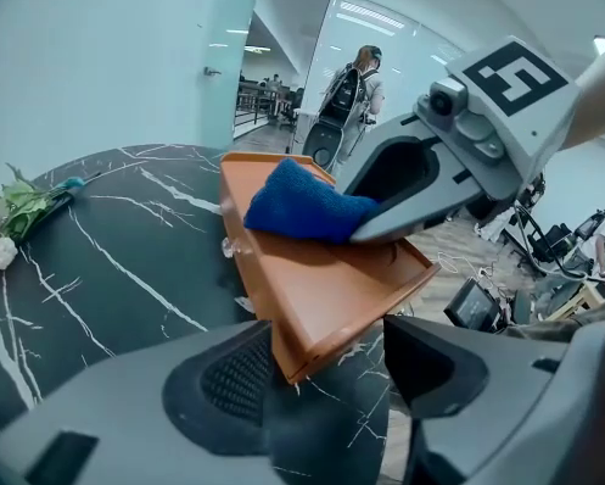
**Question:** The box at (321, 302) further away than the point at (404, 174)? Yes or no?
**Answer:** no

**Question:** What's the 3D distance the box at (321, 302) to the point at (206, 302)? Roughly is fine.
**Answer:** 12 centimetres

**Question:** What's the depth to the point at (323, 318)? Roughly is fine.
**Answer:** 10 centimetres

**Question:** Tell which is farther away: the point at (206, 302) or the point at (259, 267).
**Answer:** the point at (206, 302)

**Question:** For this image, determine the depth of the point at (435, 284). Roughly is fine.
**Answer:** 121 centimetres

